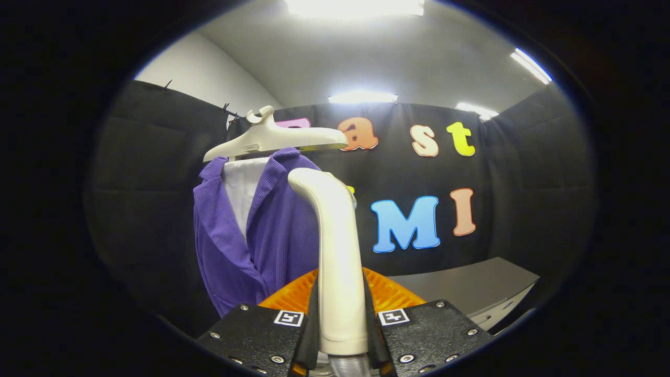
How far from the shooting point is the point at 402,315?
0.06m

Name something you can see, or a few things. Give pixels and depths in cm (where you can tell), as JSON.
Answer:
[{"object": "garment steamer", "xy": [335, 246], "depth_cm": 11.7}, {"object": "grey desk", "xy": [487, 285]}, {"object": "purple garment", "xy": [230, 246], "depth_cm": 27.0}, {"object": "pale hanger", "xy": [272, 139]}]

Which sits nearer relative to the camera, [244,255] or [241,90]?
[244,255]

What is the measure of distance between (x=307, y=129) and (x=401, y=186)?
2.196 ft

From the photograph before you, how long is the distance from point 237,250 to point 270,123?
0.34 metres

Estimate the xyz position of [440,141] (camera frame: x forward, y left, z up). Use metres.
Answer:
(0.897, -0.626, 0.386)

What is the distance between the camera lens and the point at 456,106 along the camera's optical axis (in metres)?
2.65

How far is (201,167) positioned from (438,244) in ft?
4.91

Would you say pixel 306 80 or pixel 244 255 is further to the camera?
pixel 306 80

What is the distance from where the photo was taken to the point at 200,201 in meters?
0.27

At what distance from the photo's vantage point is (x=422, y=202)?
33.58 inches

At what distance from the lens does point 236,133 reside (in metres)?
1.03

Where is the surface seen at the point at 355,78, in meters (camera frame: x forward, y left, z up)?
(2.460, -0.270, 2.466)

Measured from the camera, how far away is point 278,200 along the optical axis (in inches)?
11.39

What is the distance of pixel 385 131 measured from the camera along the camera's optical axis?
0.94m

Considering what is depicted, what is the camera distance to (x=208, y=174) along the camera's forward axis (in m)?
0.30

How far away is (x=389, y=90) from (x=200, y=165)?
3.42 metres

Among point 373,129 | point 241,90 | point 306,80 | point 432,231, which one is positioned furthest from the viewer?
point 306,80
